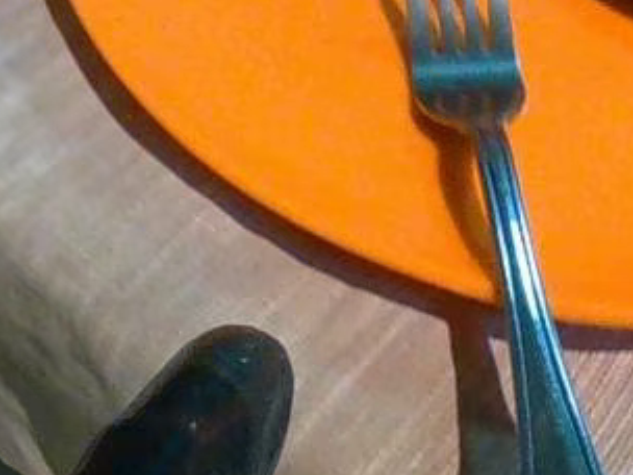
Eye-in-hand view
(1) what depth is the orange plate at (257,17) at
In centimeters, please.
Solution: Roughly 21.7 cm
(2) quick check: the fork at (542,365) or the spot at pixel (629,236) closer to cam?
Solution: The fork at (542,365)
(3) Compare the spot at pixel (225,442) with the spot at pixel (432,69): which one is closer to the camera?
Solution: The spot at pixel (225,442)
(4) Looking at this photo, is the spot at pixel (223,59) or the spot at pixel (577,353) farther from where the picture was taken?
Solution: The spot at pixel (223,59)
